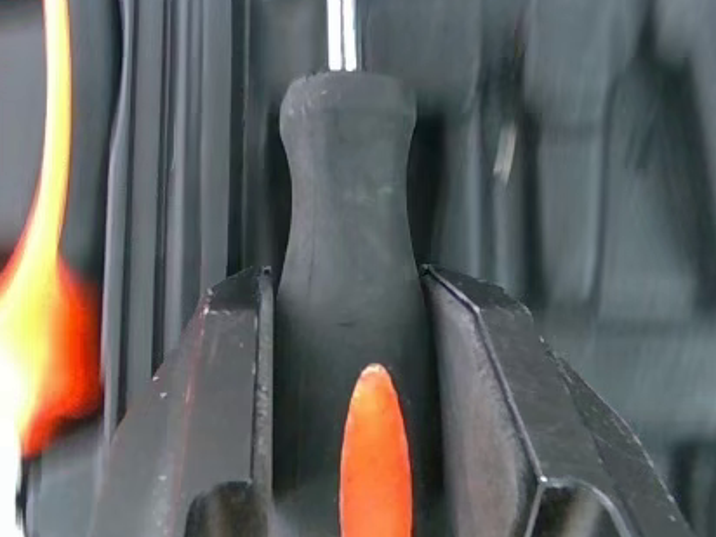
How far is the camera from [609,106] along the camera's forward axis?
0.102 metres

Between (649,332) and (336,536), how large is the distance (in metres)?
0.048

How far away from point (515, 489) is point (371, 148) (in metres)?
0.054

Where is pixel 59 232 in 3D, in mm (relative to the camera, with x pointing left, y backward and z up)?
(46, -101, 6)

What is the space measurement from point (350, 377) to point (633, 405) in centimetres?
3.5

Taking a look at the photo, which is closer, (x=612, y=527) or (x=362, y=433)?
(x=612, y=527)

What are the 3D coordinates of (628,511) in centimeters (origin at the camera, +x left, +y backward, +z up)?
(-2.5, -6.5, -2.2)

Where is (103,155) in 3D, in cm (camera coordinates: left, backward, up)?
(3.9, -10.2, 1.7)

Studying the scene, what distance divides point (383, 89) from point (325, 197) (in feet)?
0.067

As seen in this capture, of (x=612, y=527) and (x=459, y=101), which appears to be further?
(x=459, y=101)

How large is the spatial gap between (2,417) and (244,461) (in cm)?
5.7

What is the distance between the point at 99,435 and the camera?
9.7cm

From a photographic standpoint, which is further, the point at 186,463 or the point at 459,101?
the point at 459,101

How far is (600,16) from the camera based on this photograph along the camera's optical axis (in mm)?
104

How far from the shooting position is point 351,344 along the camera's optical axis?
9.0cm

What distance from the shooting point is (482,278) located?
90 mm

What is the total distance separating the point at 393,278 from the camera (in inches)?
3.73

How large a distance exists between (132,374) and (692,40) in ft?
0.301

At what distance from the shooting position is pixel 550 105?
10.2 centimetres

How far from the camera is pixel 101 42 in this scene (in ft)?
0.343

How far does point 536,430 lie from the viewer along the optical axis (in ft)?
0.236
